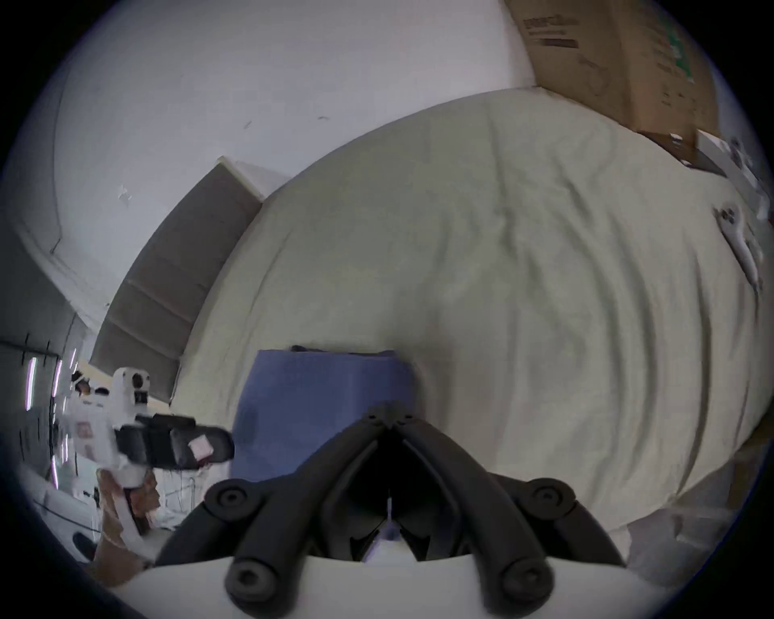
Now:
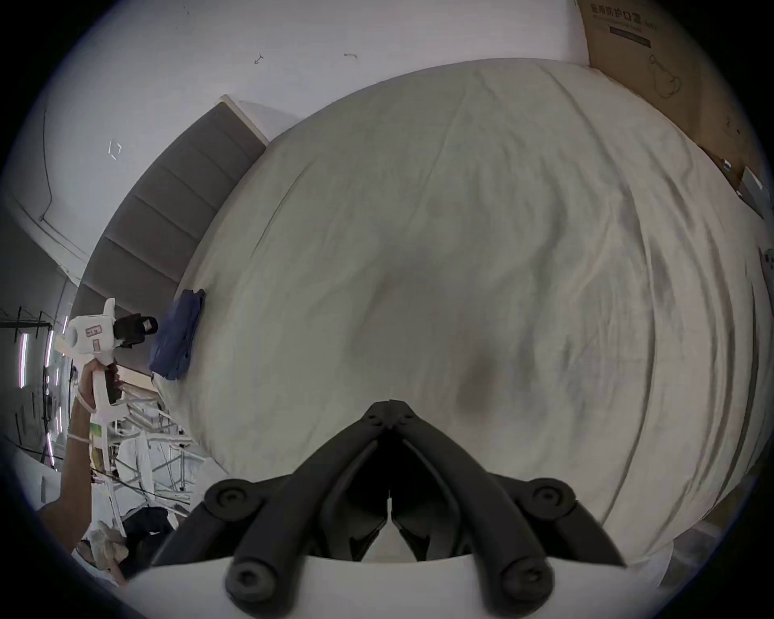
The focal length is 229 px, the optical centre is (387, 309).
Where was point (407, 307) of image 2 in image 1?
[341, 331]
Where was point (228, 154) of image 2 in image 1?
[229, 211]
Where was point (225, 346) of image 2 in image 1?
[234, 370]
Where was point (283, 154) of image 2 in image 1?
[275, 211]
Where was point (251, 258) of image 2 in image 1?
[252, 305]
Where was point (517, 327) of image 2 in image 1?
[401, 337]
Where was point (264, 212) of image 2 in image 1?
[261, 267]
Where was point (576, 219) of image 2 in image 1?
[460, 252]
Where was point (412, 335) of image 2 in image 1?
[342, 348]
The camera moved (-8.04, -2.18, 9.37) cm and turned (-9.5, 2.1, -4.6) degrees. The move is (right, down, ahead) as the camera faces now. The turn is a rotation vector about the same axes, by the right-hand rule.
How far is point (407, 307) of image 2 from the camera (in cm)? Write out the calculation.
Same point in image 1: (341, 331)
Lens distortion: small
Without the rotation = (341, 331) rotated by (9.5, -2.1, 4.6) degrees = (332, 289)
Shift in x = 332 - 407 = -75 px
Pixels from centre = 332 - 387 = -55 px
Depth = (focal length * move right - pixels from centre * move ahead) / shift = (229 * (-8.04) - (-55) * 9.37) / (-75) = (-1841.16 - (-515.35)) / (-75) = -1325.81 / (-75) = 17.7 cm
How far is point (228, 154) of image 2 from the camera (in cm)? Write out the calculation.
Same point in image 1: (229, 211)
Lens distortion: too large to triangulate
Estimated depth ≈ 65.4 cm
